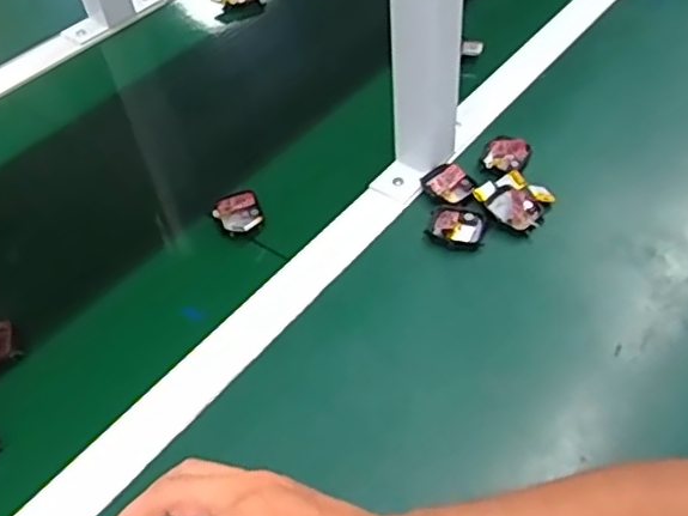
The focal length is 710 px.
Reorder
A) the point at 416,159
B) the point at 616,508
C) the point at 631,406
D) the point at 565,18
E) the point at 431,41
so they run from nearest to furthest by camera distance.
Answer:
the point at 616,508 < the point at 631,406 < the point at 431,41 < the point at 416,159 < the point at 565,18

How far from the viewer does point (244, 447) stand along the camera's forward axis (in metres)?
0.476

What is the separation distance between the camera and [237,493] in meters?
0.344

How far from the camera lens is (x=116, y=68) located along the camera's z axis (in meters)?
0.863

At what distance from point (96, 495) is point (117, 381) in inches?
3.47

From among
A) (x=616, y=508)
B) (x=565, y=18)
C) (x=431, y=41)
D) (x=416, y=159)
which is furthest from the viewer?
(x=565, y=18)

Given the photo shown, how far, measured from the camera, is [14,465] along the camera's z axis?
475 millimetres

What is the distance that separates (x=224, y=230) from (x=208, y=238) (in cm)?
1.5

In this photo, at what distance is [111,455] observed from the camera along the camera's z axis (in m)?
0.464

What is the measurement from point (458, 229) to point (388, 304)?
87mm

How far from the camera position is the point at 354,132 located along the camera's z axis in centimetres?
59.7

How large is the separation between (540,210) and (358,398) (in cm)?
21.5

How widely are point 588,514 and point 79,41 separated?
27.68 inches

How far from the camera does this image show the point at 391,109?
0.584 meters

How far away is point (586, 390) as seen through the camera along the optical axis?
18.22 inches

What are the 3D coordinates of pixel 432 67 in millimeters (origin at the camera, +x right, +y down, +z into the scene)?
(68, -145, 535)

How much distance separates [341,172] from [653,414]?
0.314 meters

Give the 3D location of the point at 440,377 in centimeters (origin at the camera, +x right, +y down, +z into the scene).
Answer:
(6.6, 8.2, 47.9)

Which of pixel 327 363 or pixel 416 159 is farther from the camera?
pixel 416 159

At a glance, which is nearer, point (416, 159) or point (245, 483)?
point (245, 483)

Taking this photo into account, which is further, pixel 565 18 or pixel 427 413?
pixel 565 18

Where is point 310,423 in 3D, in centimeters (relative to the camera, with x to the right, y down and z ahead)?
(-2.2, 11.1, 48.1)

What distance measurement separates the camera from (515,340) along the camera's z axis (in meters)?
0.497
